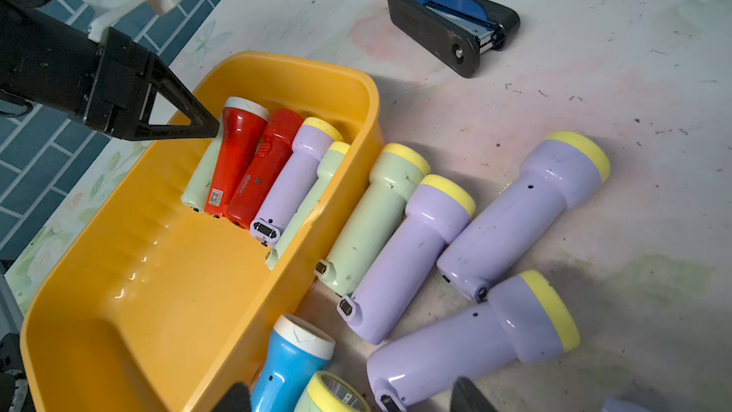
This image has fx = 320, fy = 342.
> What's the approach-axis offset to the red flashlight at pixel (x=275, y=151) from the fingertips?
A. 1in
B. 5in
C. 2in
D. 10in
D. 10in
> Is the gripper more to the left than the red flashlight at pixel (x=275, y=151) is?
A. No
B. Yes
A. No
